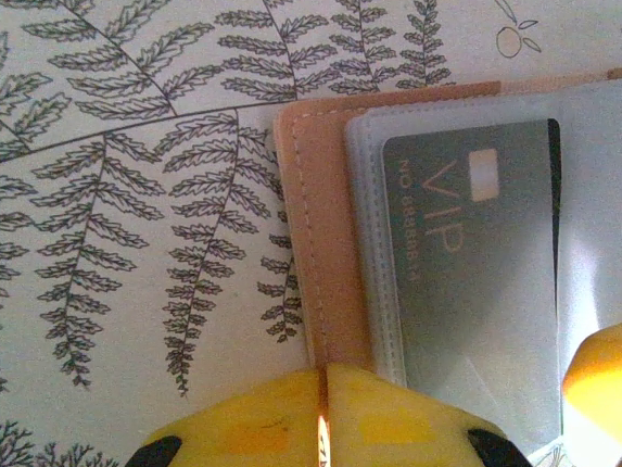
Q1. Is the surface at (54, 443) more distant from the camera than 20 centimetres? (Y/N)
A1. N

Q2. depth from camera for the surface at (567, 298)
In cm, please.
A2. Close to 11.4 centimetres.

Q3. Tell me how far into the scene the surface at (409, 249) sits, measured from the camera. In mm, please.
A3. Roughly 89 millimetres.

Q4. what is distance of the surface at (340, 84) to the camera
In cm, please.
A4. It's roughly 9.1 centimetres from the lens.

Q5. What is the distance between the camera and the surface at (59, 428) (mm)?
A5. It's roughly 76 millimetres from the lens.

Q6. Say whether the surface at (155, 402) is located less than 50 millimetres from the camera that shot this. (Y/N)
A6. N

